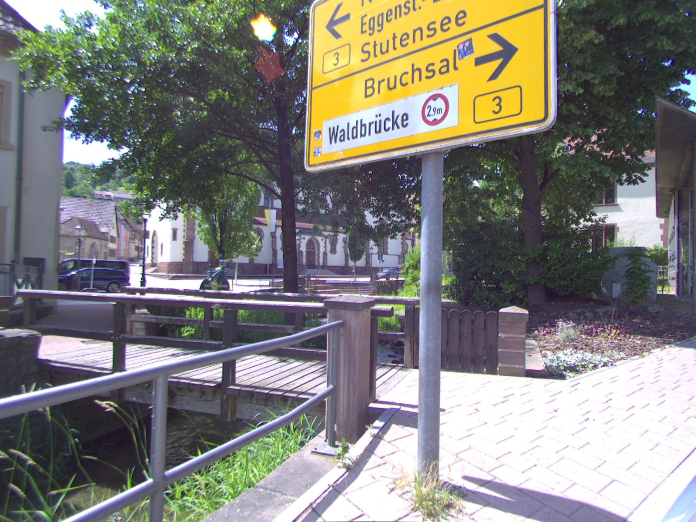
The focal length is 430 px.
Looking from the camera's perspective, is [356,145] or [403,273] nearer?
[356,145]

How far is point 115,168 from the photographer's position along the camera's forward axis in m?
9.35

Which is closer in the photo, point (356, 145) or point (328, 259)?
point (356, 145)

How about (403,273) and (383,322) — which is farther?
(403,273)

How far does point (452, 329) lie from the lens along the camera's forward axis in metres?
12.8

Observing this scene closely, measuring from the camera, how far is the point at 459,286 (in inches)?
600

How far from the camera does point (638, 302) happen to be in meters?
11.3

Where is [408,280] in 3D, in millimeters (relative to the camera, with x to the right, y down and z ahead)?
(3056, 924, 21416)

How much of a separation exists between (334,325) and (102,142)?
13299mm

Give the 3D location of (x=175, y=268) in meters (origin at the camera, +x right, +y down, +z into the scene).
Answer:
(-20.06, 0.86, 51.37)

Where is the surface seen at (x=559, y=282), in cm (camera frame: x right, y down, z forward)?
(571, 54, 1138)

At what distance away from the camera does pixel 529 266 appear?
12.2m

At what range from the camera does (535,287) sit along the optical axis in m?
12.1

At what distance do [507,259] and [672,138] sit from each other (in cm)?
483

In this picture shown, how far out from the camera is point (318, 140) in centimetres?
312

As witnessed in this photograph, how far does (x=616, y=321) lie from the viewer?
8.73m

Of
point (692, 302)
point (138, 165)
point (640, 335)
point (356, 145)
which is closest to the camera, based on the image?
point (356, 145)

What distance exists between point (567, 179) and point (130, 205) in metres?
15.1

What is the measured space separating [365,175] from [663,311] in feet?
29.8

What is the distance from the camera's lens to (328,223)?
6712 cm

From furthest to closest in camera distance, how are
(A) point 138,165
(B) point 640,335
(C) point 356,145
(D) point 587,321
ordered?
(A) point 138,165, (D) point 587,321, (B) point 640,335, (C) point 356,145

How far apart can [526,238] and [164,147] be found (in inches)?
393

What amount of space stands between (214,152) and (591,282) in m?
10.7
